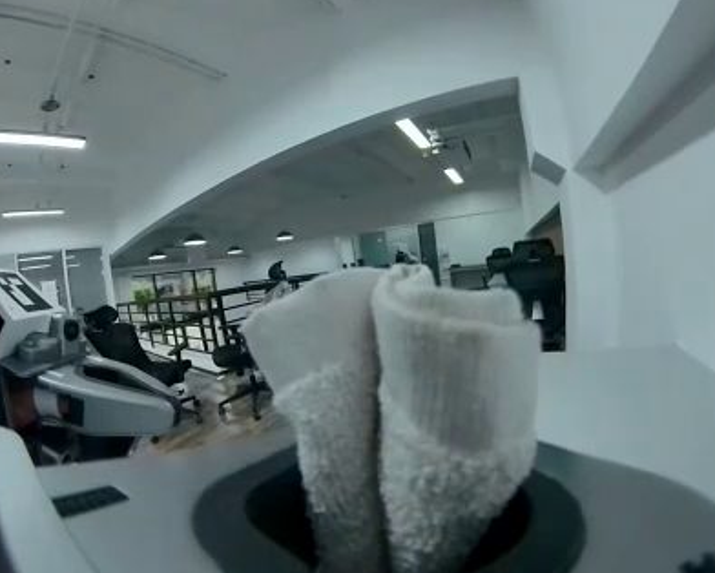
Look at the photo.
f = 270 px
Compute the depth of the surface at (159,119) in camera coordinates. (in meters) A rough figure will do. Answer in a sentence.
Seen from the camera, the surface at (159,119) lies at a depth of 3.24 meters.

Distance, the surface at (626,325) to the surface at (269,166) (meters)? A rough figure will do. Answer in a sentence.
As the crow flies, the surface at (626,325) to the surface at (269,166) is 2.95 meters.

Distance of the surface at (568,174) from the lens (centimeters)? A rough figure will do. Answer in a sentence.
From the viewpoint of this photo, the surface at (568,174) is 112 centimeters away.

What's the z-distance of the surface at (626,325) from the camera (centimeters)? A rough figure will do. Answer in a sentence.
The surface at (626,325) has a depth from the camera of 90 centimeters.

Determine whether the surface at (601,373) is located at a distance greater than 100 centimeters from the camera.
no

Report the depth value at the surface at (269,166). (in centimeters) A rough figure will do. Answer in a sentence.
Relative to the camera, the surface at (269,166) sits at a depth of 251 centimeters.

